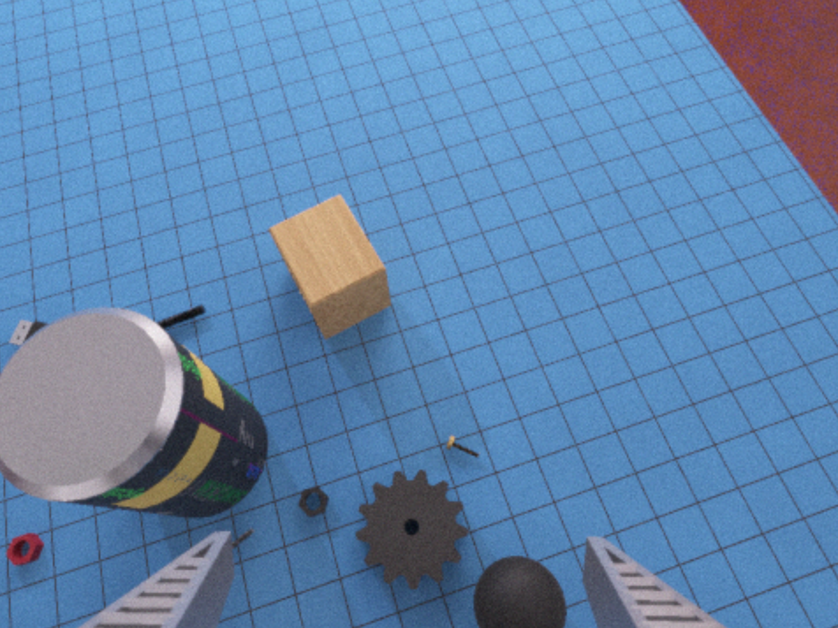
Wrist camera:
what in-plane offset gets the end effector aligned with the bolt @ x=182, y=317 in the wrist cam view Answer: Left 13cm; up 2cm.
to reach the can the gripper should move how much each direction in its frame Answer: Left 9cm; up 2cm; forward 3cm.
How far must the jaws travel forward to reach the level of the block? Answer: 15cm.
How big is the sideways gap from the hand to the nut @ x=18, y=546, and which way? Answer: Left 19cm.
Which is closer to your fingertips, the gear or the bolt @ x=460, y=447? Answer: The gear.
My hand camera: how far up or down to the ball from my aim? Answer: Down 7cm.
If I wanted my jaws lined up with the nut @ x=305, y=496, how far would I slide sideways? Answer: Left 5cm.
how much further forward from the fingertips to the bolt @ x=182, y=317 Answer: 17cm.
